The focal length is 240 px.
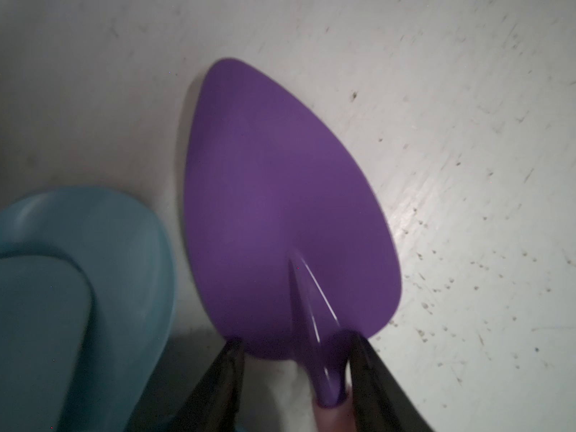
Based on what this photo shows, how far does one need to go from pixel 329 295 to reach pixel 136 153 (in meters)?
0.084

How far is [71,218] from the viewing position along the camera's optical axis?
0.086m

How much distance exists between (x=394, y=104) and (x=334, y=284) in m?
0.067

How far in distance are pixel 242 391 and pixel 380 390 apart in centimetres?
5.9

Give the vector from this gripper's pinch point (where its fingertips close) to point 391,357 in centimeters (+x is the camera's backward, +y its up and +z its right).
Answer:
(-0.5, -0.7, 3.9)

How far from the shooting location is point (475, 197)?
0.095m

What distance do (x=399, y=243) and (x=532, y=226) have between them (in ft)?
0.188

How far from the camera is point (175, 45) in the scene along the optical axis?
3.37 inches

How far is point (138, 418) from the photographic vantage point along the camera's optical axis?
0.329 ft

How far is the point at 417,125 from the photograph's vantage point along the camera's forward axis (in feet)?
0.298

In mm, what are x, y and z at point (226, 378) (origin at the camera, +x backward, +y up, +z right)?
(-75, -46, -18)

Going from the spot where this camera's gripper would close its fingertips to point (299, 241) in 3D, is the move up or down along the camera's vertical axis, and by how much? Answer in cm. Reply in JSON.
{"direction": "up", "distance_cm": 4.0}

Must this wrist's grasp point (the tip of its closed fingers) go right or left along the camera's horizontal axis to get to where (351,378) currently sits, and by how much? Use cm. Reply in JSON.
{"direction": "right", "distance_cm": 1.9}

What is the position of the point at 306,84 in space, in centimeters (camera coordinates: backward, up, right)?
(-8.8, 4.5, 0.7)

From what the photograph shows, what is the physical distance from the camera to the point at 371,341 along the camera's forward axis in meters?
0.100

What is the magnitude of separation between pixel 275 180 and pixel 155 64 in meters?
0.057

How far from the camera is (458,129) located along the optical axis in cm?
9.2

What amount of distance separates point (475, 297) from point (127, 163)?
0.478 feet

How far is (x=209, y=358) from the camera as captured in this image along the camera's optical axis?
0.098 m

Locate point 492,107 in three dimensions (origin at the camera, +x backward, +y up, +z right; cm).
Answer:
(-9.1, 4.0, 8.0)

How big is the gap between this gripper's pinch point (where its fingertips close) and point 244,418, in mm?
37

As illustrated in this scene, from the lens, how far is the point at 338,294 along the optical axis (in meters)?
0.088
